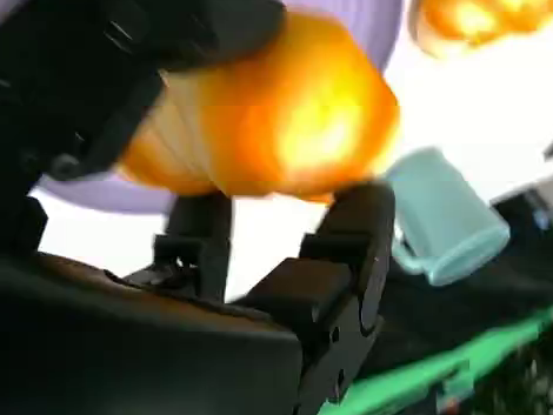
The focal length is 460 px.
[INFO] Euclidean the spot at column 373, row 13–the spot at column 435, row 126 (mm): 163
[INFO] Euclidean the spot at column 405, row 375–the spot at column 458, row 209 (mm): 559
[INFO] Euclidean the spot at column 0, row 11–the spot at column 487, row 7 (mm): 216
